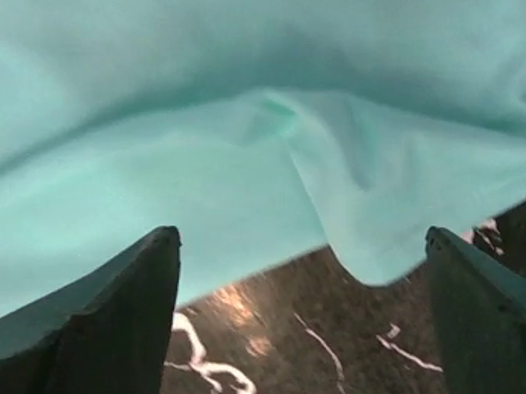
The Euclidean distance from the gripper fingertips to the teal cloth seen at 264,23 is 10.3 centimetres.
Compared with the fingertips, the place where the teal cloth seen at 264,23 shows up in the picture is higher.
